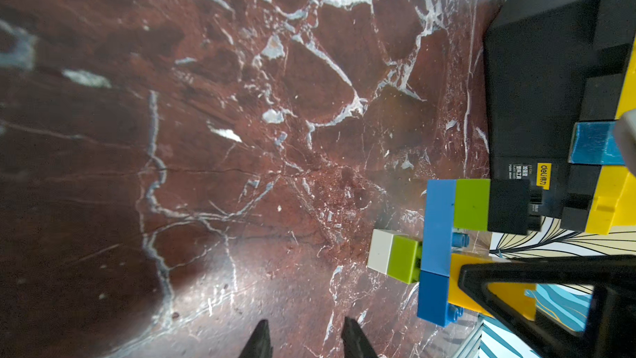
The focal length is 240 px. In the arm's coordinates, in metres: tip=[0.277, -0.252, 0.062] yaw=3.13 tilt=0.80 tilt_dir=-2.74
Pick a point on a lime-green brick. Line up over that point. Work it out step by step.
Lime-green brick: at (472, 202)
Spot straight below the gripper: (247, 282)
Offset right in the picture: about 0.131 m
Offset up in the picture: about 0.033 m
Picture right, in the arm's axes = (cos(yaw), sin(yaw)) = (cos(3.13), sin(3.13)) = (-1.000, 0.012)
Picture up, in the arm's axes = (-sin(yaw), cos(yaw)) = (-0.012, -1.000)
Move = offset right * picture right + offset up * picture up = 0.131 * (-1.000, 0.012) + 0.033 * (-0.012, -1.000) = (-0.131, -0.031) m
Target = tip + move = (0.277, -0.252) + (-0.131, -0.031) = (0.146, -0.283) m
Distance to move = sqrt((-0.131)^2 + (-0.031)^2) = 0.135 m
Lined up to begin with (within 0.02 m)? 0.135 >= 0.02, so no
